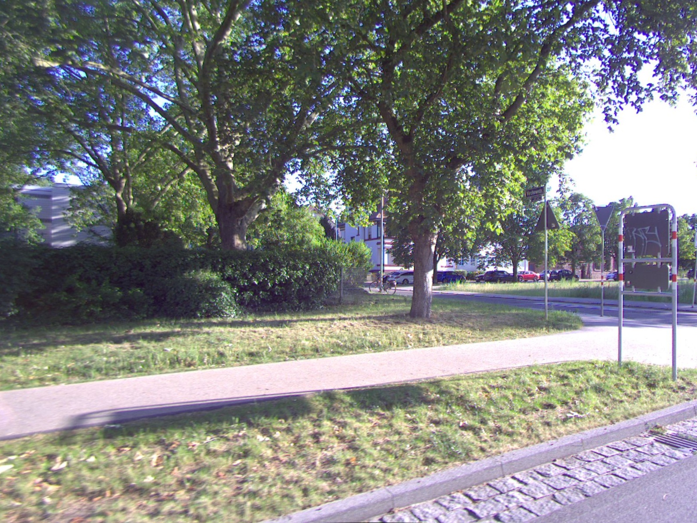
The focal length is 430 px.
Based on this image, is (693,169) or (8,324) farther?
(693,169)

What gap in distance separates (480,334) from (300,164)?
6.37 meters

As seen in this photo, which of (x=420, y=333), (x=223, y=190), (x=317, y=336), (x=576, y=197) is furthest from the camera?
(x=576, y=197)

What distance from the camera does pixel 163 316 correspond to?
29.8 ft

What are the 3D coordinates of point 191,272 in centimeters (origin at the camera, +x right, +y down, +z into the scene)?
(-338, 23, 953)

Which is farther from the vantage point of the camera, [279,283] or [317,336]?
[279,283]

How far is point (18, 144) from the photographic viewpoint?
27.8 metres

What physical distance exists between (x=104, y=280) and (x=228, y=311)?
98.1 inches

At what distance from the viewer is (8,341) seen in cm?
645

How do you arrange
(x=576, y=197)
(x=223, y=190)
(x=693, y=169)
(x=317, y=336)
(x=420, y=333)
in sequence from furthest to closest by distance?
(x=576, y=197)
(x=693, y=169)
(x=223, y=190)
(x=420, y=333)
(x=317, y=336)

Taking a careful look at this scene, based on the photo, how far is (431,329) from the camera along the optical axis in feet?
27.6

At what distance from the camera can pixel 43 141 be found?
26.3 m

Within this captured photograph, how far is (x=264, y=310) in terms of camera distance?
1037 cm

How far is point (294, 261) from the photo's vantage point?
11392 mm

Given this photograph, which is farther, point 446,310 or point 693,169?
point 693,169

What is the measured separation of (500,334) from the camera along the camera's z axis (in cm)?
849

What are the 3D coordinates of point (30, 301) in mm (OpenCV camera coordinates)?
(-6246, 768, 8923)

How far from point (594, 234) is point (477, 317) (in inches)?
1814

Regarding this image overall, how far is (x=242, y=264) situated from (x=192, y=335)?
13.1ft

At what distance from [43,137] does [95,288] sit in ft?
75.5

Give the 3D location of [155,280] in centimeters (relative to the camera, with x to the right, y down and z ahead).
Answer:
(-422, 39, 973)

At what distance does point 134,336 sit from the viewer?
23.3ft

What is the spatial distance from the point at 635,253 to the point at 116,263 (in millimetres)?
9803
